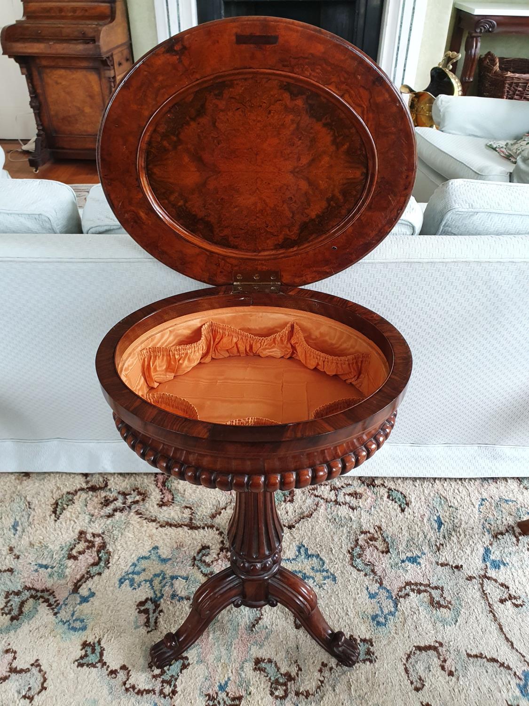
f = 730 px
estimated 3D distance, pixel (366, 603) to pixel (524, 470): 64cm
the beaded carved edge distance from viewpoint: 109cm
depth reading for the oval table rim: 106cm
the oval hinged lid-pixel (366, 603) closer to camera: The oval hinged lid
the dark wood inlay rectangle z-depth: 122cm
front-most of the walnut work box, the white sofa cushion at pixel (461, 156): The walnut work box
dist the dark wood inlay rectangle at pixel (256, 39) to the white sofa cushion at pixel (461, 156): 196cm
